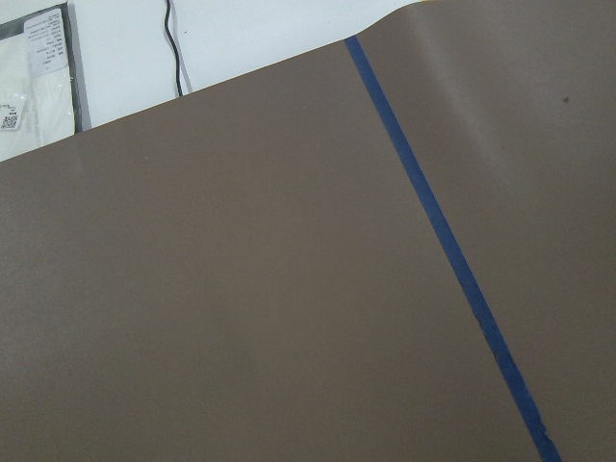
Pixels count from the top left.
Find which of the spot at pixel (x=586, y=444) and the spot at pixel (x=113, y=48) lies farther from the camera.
That's the spot at pixel (x=113, y=48).
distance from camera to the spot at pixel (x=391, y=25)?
It's roughly 357 millimetres from the lens.
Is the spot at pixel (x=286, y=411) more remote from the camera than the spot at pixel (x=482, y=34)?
no
